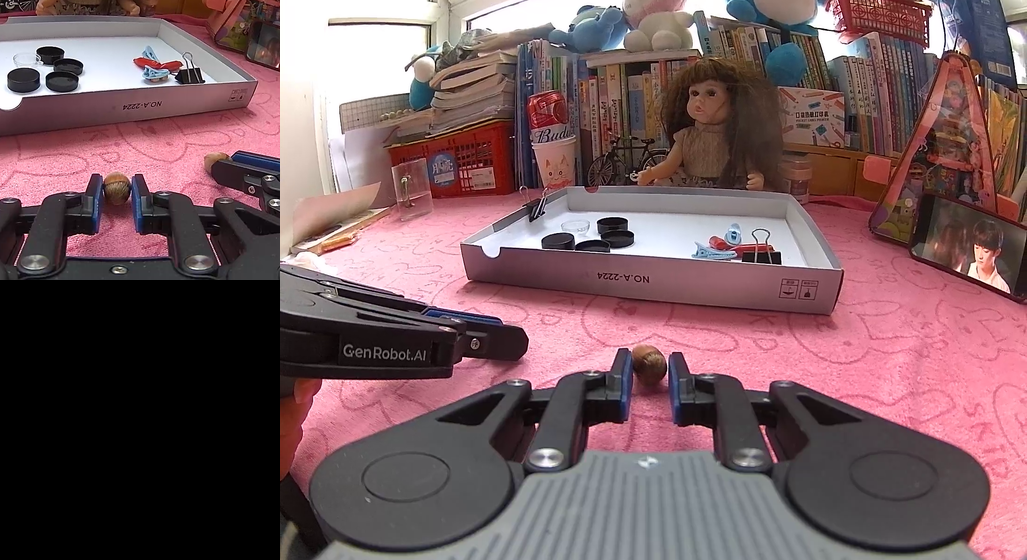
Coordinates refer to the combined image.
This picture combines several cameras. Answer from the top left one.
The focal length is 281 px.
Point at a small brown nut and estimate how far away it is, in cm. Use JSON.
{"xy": [117, 194], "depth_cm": 15.3}
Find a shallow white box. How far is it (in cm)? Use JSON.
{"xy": [105, 109], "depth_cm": 22.4}
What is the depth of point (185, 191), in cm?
18.6
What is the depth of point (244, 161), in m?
0.180
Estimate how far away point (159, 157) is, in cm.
21.2
